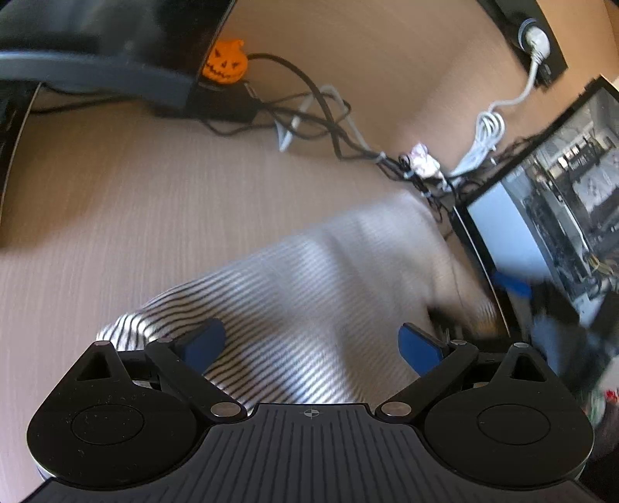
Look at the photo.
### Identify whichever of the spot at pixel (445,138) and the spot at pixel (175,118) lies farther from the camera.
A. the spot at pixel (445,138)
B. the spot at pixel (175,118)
A

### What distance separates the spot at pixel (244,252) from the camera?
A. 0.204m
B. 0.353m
A

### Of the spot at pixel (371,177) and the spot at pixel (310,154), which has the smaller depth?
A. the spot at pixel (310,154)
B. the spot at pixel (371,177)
A

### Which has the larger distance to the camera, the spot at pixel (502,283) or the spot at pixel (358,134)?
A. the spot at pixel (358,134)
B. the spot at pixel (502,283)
A

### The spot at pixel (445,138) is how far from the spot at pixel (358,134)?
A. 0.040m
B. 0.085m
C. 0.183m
C

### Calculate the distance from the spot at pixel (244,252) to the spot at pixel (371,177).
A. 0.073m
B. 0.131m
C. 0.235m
C

